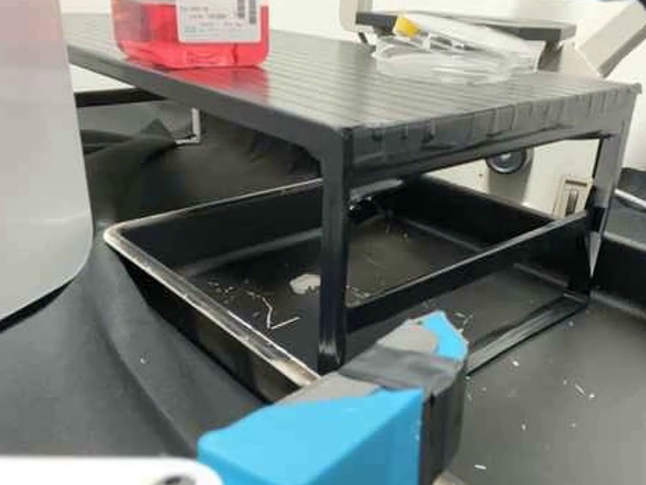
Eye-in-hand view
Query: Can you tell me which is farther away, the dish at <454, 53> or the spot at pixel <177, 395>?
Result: The dish at <454, 53>.
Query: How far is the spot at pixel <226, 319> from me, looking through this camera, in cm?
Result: About 32 cm.
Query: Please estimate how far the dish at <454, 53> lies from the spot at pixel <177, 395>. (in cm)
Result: About 23 cm.
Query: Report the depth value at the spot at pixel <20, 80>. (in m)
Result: About 0.35 m.
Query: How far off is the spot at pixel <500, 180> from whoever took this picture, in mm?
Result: About 570 mm.
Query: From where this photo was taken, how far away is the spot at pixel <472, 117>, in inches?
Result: About 11 in.
